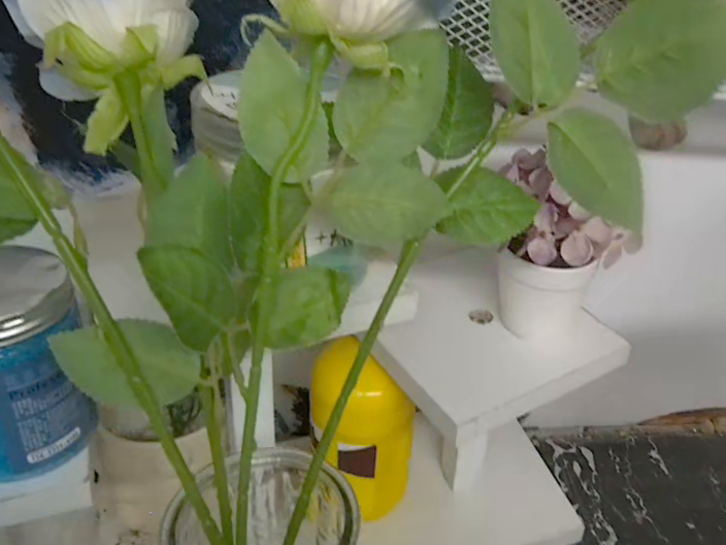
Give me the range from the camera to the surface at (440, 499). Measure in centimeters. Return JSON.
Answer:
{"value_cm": 52.7}
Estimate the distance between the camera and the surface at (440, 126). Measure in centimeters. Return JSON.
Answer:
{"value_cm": 29.8}
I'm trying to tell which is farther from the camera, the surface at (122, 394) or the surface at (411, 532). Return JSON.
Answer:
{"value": "surface at (411, 532)"}
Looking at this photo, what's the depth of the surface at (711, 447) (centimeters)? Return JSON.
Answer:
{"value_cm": 58.8}
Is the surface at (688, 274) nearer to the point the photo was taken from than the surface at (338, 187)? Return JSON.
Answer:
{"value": false}
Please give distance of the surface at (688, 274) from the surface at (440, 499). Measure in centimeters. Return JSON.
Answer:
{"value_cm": 27.6}
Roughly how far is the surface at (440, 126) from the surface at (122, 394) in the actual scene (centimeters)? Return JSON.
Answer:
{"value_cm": 16.0}
